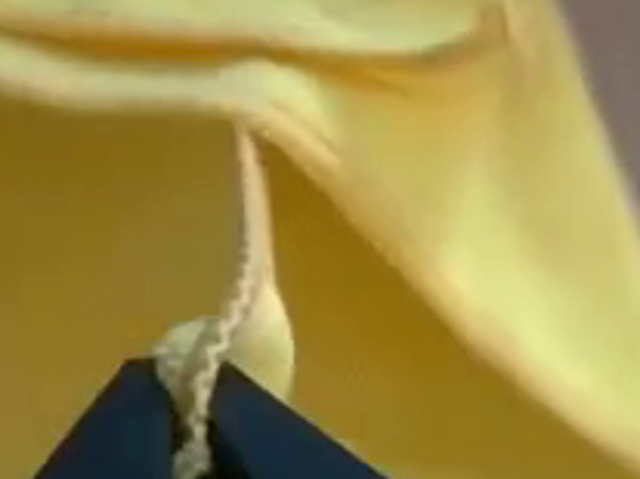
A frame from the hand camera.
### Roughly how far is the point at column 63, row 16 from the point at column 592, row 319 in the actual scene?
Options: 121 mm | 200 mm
121 mm

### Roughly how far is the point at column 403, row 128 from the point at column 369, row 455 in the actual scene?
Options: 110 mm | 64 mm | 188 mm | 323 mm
64 mm

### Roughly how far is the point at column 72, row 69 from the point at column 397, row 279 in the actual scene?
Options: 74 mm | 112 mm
74 mm

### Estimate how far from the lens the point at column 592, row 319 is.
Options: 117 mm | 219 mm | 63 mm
219 mm

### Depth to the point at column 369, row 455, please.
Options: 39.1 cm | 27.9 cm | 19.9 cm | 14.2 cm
19.9 cm

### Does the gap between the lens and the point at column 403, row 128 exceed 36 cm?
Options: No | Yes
No

